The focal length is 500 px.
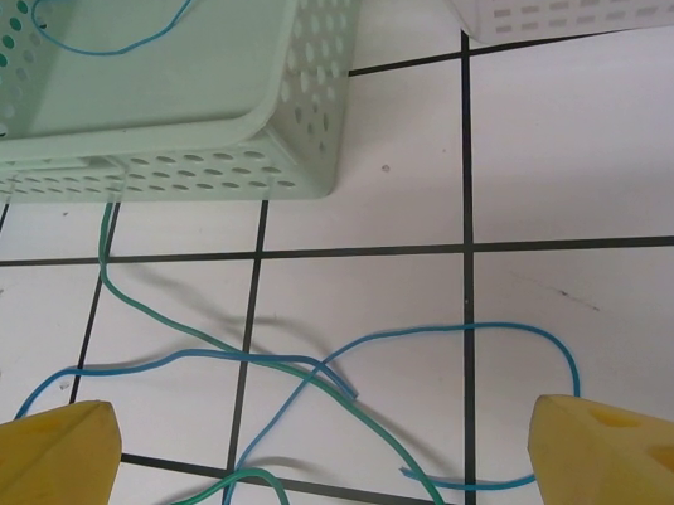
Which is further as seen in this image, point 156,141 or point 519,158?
point 519,158

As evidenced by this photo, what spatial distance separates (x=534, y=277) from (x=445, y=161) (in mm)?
65

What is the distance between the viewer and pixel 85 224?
11.50 inches

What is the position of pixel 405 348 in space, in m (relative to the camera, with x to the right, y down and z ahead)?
(0.028, 0.039, 0.207)

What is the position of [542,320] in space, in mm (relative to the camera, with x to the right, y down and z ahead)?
(78, 26, 194)

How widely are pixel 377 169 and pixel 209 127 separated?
9.3 cm

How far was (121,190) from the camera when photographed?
261 millimetres

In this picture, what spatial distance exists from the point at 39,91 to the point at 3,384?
203 mm

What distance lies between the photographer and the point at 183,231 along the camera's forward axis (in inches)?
10.43

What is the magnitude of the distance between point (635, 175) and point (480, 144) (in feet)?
0.202

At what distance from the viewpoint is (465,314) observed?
0.204 metres

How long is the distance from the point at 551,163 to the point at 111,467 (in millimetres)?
195

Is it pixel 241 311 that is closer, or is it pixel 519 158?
pixel 519 158

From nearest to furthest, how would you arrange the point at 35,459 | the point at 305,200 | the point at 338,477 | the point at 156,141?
the point at 35,459 → the point at 156,141 → the point at 338,477 → the point at 305,200

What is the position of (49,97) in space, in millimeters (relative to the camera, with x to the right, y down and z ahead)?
(-205, -111, 340)

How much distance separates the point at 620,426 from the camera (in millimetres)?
78

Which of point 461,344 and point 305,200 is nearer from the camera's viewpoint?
point 461,344

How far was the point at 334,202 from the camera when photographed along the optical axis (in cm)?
24.0

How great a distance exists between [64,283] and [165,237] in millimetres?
72

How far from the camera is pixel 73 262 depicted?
28.5cm

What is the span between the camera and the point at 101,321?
10.41 inches

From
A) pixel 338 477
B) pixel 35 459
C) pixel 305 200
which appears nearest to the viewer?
pixel 35 459

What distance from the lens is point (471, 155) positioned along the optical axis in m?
0.224
